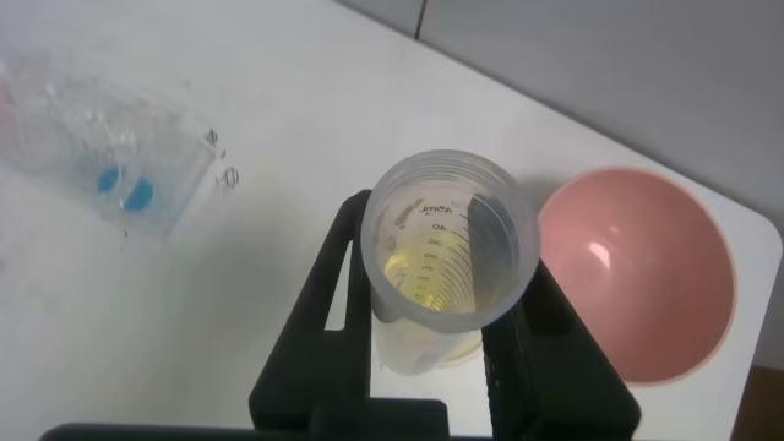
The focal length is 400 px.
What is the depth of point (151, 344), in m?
0.301
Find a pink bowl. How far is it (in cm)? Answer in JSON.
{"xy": [635, 252], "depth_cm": 32.1}
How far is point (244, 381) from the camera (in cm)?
30.1
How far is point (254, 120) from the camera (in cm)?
33.8
